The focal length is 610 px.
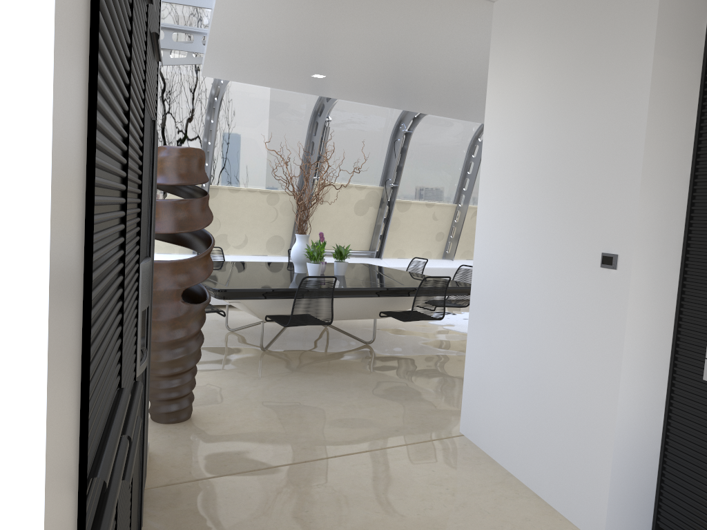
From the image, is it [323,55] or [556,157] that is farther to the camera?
[323,55]

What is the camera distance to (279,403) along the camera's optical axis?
15.2 ft

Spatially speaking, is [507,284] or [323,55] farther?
[323,55]

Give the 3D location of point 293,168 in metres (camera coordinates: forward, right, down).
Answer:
(9.19, -0.91, -1.45)

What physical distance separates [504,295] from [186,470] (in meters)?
2.11

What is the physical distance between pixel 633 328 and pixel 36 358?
104 inches

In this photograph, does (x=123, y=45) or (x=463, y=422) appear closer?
(x=123, y=45)

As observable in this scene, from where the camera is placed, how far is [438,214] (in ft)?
35.4

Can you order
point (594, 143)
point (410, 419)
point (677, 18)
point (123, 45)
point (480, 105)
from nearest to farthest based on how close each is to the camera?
point (123, 45), point (677, 18), point (594, 143), point (410, 419), point (480, 105)

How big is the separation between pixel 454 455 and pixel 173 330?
1959 millimetres

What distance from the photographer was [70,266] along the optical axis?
793 mm

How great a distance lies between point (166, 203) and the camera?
3860 millimetres

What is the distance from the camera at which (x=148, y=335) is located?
8.24 ft

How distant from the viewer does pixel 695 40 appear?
8.89 ft

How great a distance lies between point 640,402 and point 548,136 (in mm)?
1474

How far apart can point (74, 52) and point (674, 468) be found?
2997 millimetres

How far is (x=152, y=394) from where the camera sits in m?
4.05

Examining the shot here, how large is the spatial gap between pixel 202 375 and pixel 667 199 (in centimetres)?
389

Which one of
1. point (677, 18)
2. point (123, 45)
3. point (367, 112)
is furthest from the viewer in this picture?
point (367, 112)

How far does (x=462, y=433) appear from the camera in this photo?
4232mm

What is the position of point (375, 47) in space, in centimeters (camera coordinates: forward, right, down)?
(529, 19, -188)

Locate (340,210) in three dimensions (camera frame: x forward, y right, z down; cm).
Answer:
(980, -22, -87)

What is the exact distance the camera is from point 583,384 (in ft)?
9.90
